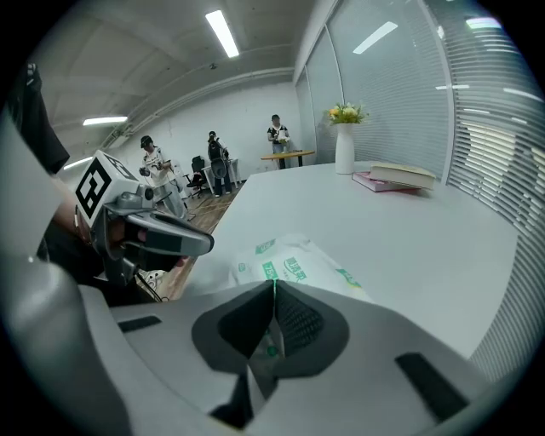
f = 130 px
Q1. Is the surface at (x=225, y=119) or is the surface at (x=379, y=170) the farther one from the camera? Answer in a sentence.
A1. Measured from the camera, the farther of the surface at (x=225, y=119) and the surface at (x=379, y=170) is the surface at (x=225, y=119).

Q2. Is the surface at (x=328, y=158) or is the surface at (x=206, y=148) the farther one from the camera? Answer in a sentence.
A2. Measured from the camera, the farther of the surface at (x=328, y=158) and the surface at (x=206, y=148) is the surface at (x=206, y=148).

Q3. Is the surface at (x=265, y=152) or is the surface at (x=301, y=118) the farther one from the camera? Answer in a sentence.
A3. Measured from the camera, the farther of the surface at (x=265, y=152) and the surface at (x=301, y=118) is the surface at (x=265, y=152).

